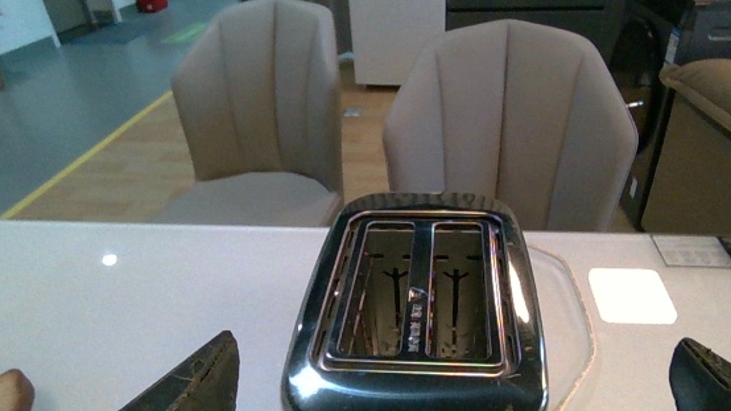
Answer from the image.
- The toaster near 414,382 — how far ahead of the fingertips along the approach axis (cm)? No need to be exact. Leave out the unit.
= 13
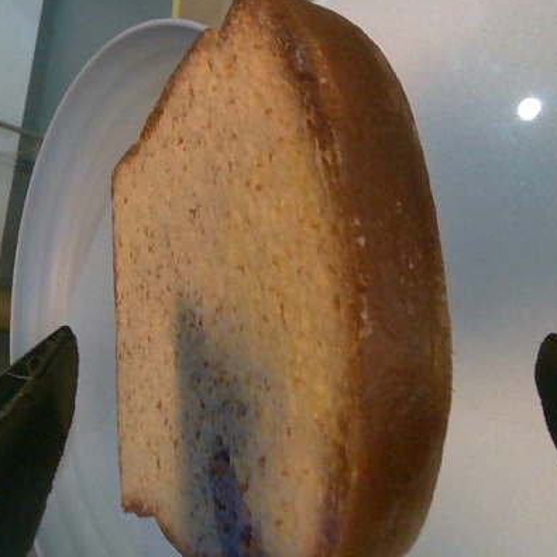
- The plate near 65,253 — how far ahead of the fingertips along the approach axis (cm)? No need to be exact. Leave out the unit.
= 14
